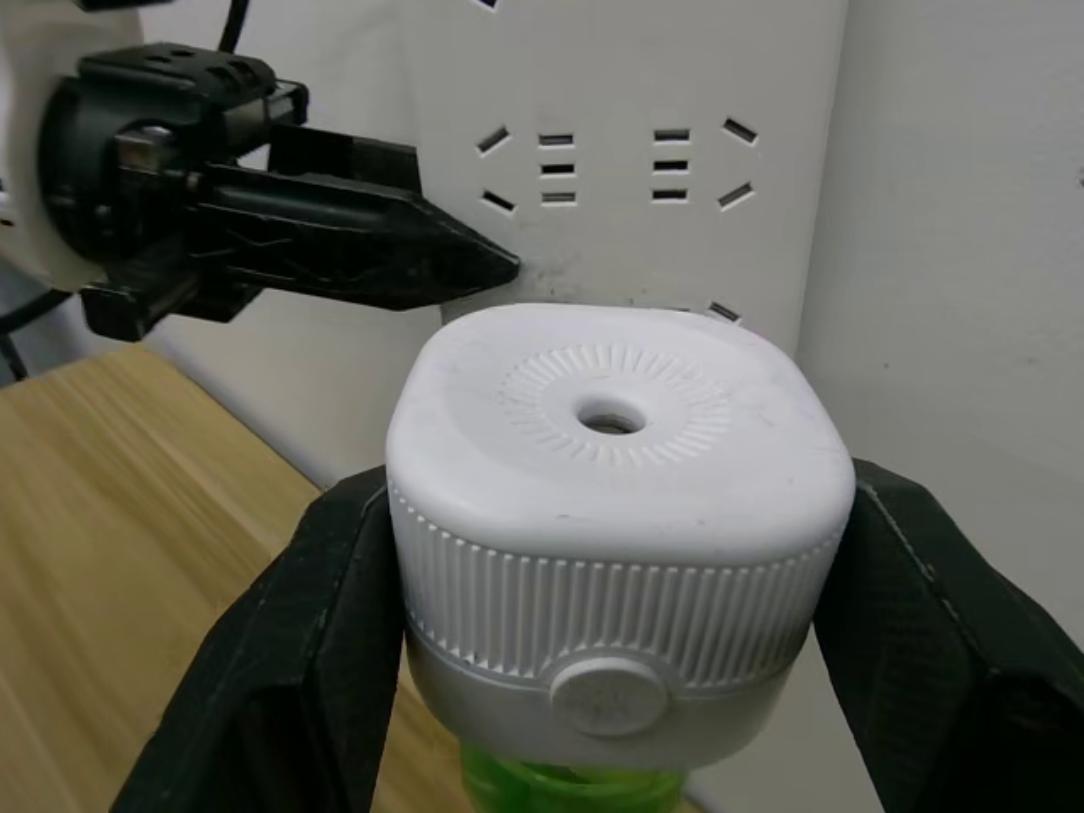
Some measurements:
In this image, which is closer: the white mosquito repellent heater at [622, 481] or the green liquid bottle?
Answer:
white mosquito repellent heater
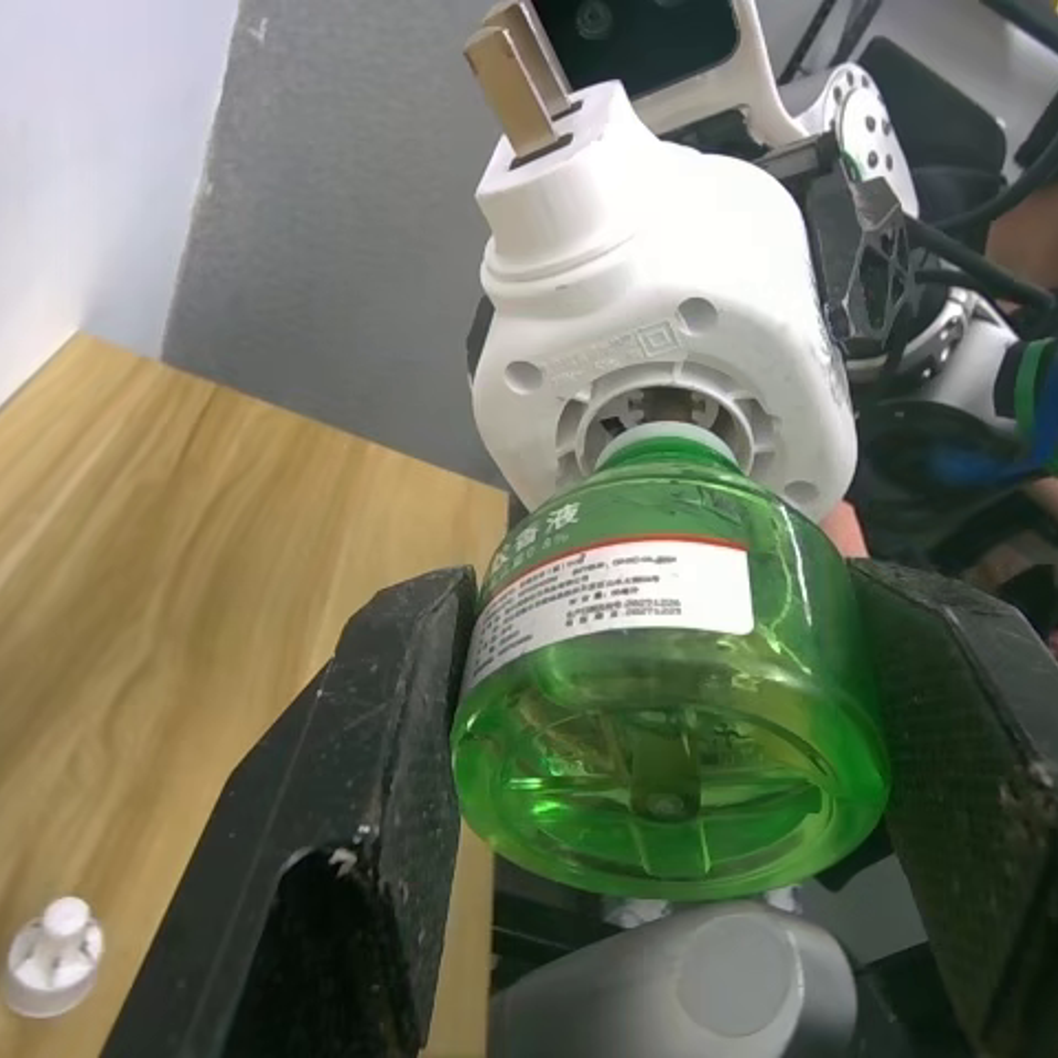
In this image, which is closer: the small white cap or the green bottle?
Answer:
green bottle
